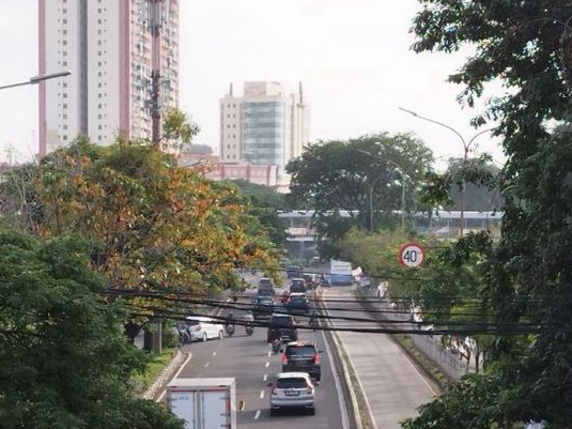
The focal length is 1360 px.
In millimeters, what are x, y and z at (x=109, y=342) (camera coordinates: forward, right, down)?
(16597, -2161, 1573)

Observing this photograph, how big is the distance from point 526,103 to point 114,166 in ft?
68.0

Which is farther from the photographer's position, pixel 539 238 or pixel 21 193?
pixel 21 193

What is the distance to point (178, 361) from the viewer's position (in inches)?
2145

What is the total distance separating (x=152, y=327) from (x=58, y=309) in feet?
98.5

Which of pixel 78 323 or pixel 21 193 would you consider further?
pixel 21 193

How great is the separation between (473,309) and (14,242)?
2205cm

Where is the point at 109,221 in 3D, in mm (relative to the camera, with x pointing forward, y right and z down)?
(36505, -4732, 206)

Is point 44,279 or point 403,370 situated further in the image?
point 403,370

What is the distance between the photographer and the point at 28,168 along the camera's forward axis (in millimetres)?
43611

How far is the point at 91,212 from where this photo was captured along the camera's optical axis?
36399 mm

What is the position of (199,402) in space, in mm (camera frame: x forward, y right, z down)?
(32254, -2069, 4493)

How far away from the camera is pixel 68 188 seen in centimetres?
3656

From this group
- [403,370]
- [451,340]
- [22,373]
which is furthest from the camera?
[403,370]

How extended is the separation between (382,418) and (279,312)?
23.1 m

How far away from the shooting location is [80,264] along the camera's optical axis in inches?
680

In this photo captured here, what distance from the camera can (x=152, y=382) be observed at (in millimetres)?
45776

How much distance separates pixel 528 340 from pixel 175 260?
1763 cm

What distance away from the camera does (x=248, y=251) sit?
139 feet

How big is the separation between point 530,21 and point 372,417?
24545mm

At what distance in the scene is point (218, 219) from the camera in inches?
1749

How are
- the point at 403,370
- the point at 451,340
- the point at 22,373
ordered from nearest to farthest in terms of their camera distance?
the point at 22,373
the point at 451,340
the point at 403,370

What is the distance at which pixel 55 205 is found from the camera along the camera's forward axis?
36420 millimetres
